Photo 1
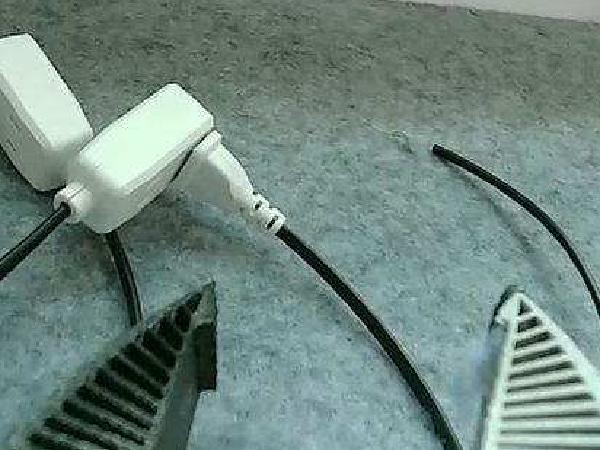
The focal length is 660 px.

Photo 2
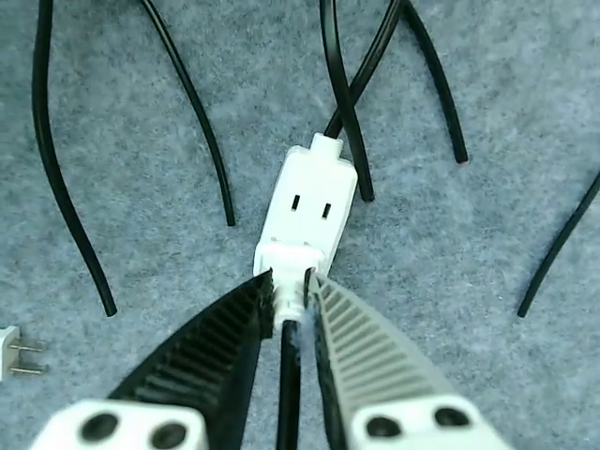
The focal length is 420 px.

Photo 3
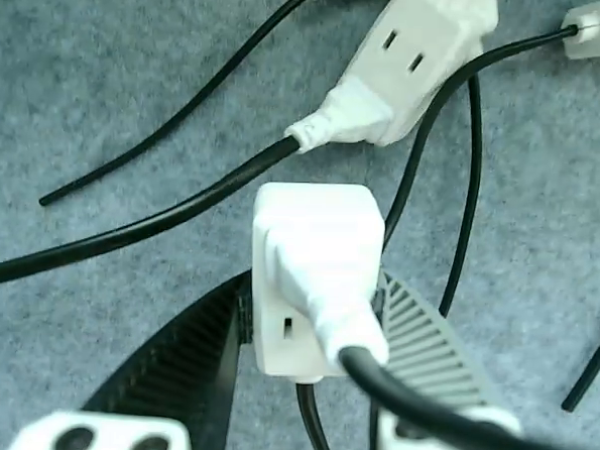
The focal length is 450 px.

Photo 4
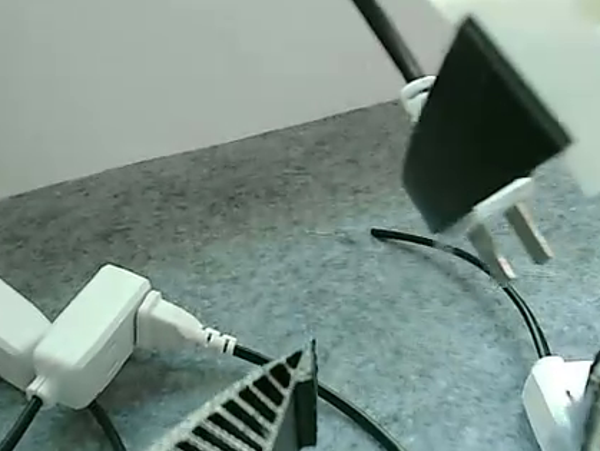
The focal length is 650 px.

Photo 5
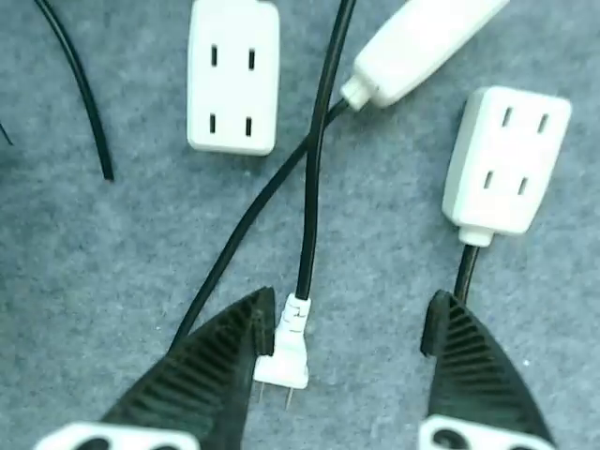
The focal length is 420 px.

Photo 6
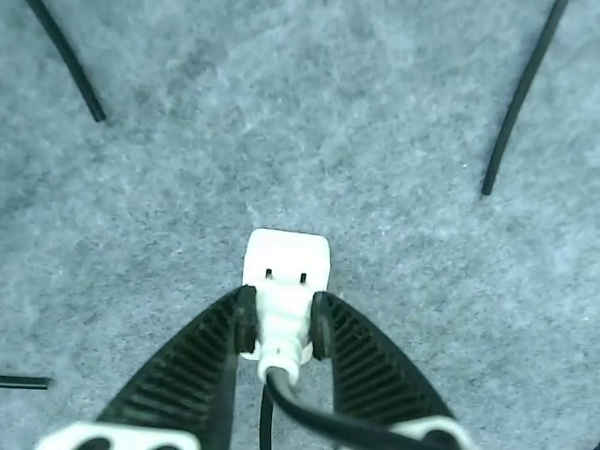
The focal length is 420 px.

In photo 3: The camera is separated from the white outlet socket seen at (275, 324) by 12.1 cm.
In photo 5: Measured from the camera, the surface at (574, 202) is 16.4 cm away.
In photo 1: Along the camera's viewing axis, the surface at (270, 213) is 21.7 cm out.
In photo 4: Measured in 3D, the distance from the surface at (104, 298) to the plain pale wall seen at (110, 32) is 18.2 cm.
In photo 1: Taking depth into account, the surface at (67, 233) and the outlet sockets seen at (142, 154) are 4.2 cm apart.
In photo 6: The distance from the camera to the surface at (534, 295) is 17.6 cm.
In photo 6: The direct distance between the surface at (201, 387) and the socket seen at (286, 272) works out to 6.5 cm.
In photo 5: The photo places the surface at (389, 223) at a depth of 16.8 cm.
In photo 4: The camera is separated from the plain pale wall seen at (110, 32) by 36.8 cm.
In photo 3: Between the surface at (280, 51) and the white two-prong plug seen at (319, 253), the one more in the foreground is the white two-prong plug seen at (319, 253).
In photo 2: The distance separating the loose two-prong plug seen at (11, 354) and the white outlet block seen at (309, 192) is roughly 15.9 cm.
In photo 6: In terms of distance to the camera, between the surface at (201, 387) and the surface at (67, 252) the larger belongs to the surface at (67, 252).
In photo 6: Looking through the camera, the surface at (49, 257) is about 15.9 cm away.
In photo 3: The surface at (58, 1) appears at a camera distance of 16.9 cm.
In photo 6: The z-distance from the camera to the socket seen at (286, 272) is 15.0 cm.
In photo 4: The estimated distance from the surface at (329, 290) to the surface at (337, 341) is 3.4 cm.
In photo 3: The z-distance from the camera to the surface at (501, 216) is 19.7 cm.
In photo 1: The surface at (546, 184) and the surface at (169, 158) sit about 19.3 cm from each other.
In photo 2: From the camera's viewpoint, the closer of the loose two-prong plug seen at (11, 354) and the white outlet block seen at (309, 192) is the white outlet block.
